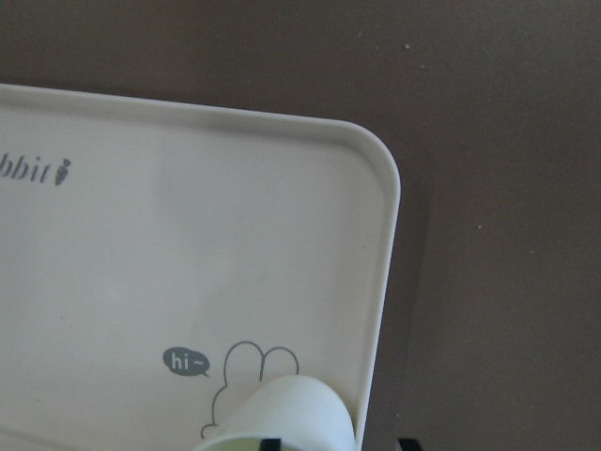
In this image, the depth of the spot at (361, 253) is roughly twenty-three centimetres.
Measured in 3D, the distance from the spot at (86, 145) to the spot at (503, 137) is twenty-three centimetres.
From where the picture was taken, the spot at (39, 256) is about twenty-six centimetres away.
